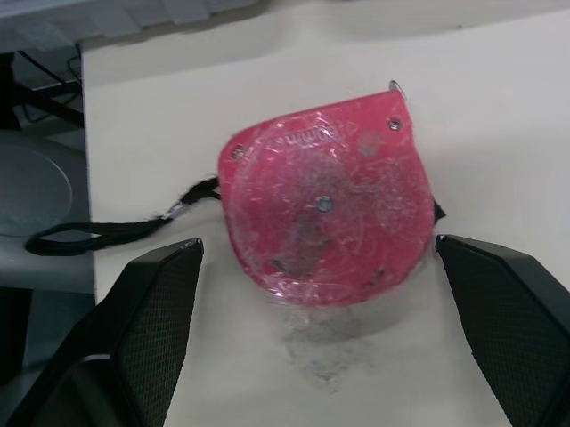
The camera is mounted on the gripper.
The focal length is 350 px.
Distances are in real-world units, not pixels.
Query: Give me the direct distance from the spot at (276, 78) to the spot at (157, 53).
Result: 4.6 centimeters
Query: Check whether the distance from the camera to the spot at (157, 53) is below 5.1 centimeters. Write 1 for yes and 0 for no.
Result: 0
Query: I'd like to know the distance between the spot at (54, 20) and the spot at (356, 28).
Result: 10.1 centimeters
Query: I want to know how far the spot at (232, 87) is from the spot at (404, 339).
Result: 9.9 centimeters
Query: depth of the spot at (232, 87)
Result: 12.2 centimeters
